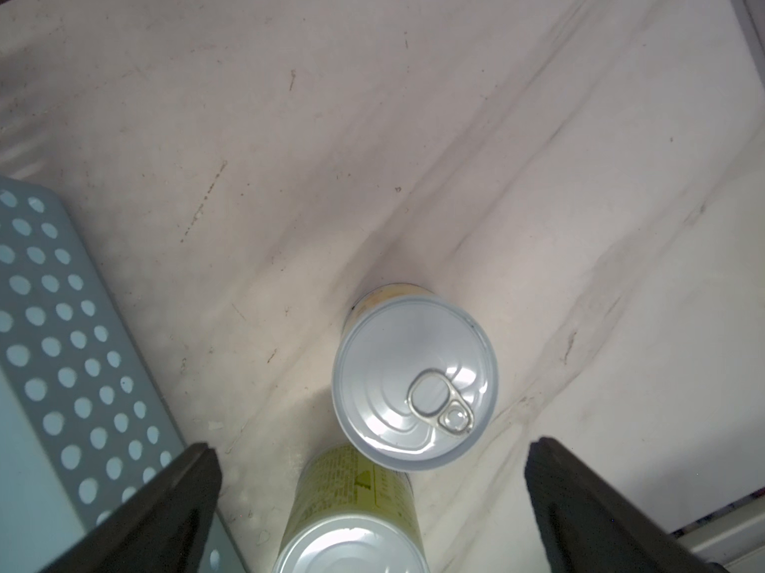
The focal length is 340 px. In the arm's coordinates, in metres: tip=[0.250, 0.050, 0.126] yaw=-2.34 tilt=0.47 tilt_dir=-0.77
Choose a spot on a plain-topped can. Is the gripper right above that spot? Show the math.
Plain-topped can: pixel (417, 368)
Spot straight below the gripper: (372, 388)
Gap right in the picture ~ 0.021 m
Gap up in the picture ~ 0.008 m
Picture right, in the arm's axes = (cos(yaw), sin(yaw)) = (cos(-2.34), sin(-2.34)) = (-0.696, -0.718)
Picture up, in the arm's axes = (-sin(yaw), cos(yaw)) = (0.718, -0.696)
Move = gap right * picture right + gap up * picture up = 0.021 * (-0.696, -0.718) + 0.008 * (0.718, -0.696) = (-0.009, -0.021) m
Target = tip + move = (0.250, 0.050) + (-0.009, -0.021) = (0.241, 0.029) m
Distance to move = sqrt((-0.009)**2 + (-0.021)**2) = 0.023 m
Lined up (within 0.02 m)? 0.023 >= 0.02, so no
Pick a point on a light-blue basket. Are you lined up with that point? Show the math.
Light-blue basket: pixel (38, 430)
Spot straight below the gripper: (372, 388)
Gap right in the picture ~ -0.127 m
Gap up in the picture ~ -0.009 m
Picture right, in the arm's axes = (cos(yaw), sin(yaw)) = (cos(-2.34), sin(-2.34)) = (-0.696, -0.718)
Picture up, in the arm's axes = (-sin(yaw), cos(yaw)) = (0.718, -0.696)
Move = gap right * picture right + gap up * picture up = -0.127 * (-0.696, -0.718) + (-0.009) * (0.718, -0.696) = (0.082, 0.097) m
Target = tip + move = (0.250, 0.050) + (0.082, 0.097) = (0.332, 0.147) m
Distance to move = sqrt(0.082**2 + 0.097**2) = 0.127 m
Lined up (within 0.02 m)? 0.127 >= 0.02, so no
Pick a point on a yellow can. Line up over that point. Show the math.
Yellow can: pixel (353, 524)
Spot straight below the gripper: (372, 388)
Gap right in the picture ~ -0.008 m
Gap up in the picture ~ -0.058 m
Picture right, in the arm's axes = (cos(yaw), sin(yaw)) = (cos(-2.34), sin(-2.34)) = (-0.696, -0.718)
Picture up, in the arm's axes = (-sin(yaw), cos(yaw)) = (0.718, -0.696)
Move = gap right * picture right + gap up * picture up = -0.008 * (-0.696, -0.718) + (-0.058) * (0.718, -0.696) = (-0.036, 0.046) m
Target = tip + move = (0.250, 0.050) + (-0.036, 0.046) = (0.214, 0.096) m
Distance to move = sqrt((-0.036)**2 + 0.046**2) = 0.058 m
Already lined up (within 0.02 m)? 0.058 >= 0.02, so no
